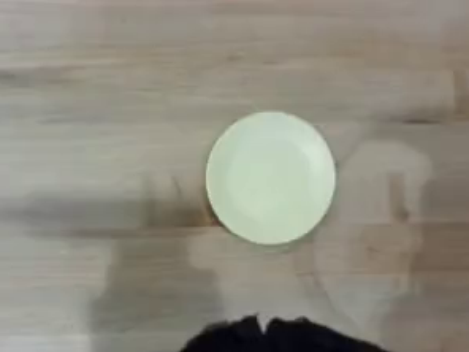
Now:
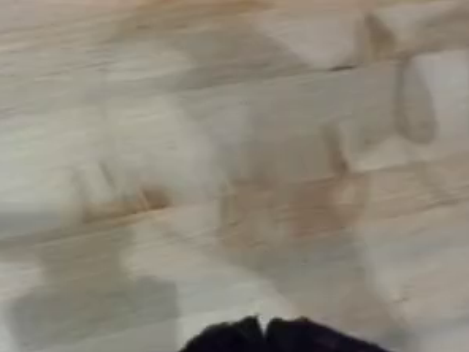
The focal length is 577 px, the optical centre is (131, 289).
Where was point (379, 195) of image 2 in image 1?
[435, 248]
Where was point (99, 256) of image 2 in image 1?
[156, 259]
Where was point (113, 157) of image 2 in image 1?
[185, 172]
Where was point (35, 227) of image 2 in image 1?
[104, 224]
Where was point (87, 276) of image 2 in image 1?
[142, 276]
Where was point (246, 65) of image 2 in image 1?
[325, 106]
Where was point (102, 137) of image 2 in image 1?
[178, 152]
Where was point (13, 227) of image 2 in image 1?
[84, 221]
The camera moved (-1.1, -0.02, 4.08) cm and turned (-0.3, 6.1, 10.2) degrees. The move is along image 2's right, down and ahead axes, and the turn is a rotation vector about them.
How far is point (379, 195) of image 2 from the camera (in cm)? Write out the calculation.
In image 1: (435, 248)
Lens distortion: small
With the camera's turn undone = (435, 248) rotated by (0.3, -6.1, -10.2) degrees = (349, 202)
Shift in x = 349 - 379 = -30 px
Pixels from centre = 349 - 131 = 218 px
Depth = (focal length * move right - pixels from centre * move ahead) / shift = (577 * (-1.1) - 218 * 4.08) / (-30) = (-634.7 - 889.44) / (-30) = -1524.14 / (-30) = 50.8 cm
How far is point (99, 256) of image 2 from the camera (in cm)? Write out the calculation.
In image 1: (156, 259)
Lens distortion: small
With the camera's turn undone = (156, 259) rotated by (0.3, -6.1, -10.2) degrees = (89, 257)
Shift in x = 89 - 99 = -10 px
Pixels from centre = 89 - 131 = -42 px
Depth = (focal length * move right - pixels from centre * move ahead) / shift = (577 * (-1.1) - (-42) * 4.08) / (-10) = (-634.7 - (-171.36)) / (-10) = -463.34 / (-10) = 46.3 cm
